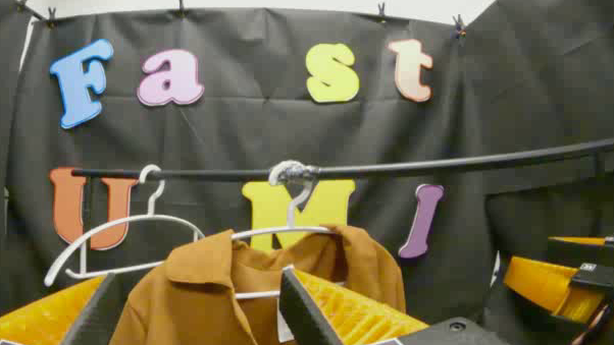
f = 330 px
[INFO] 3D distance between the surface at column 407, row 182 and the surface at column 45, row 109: 117.8 cm.
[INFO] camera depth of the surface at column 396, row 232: 93.6 cm.
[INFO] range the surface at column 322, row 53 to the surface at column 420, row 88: 33.8 cm.
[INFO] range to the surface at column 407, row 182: 94.4 cm.
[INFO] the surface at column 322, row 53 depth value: 95.4 cm.
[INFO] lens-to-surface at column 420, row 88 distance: 96.2 cm.
